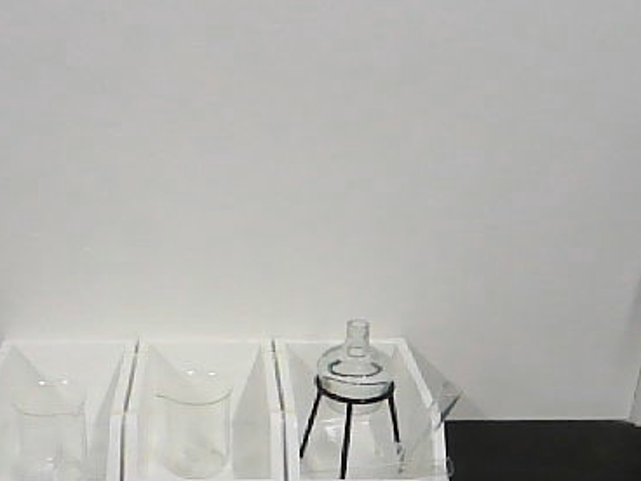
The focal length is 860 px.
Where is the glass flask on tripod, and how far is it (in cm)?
(354, 379), 88.8 cm
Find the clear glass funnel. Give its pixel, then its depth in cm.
(424, 401), 88.2 cm
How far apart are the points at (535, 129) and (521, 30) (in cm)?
10.4
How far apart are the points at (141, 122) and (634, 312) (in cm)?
61.1
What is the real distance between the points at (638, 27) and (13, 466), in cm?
80.6
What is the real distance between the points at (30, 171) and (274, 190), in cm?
26.4
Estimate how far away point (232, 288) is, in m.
0.98
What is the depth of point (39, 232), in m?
0.94
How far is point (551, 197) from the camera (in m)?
0.95
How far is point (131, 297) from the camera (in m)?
0.98
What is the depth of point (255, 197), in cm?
93.9
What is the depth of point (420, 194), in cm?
93.8
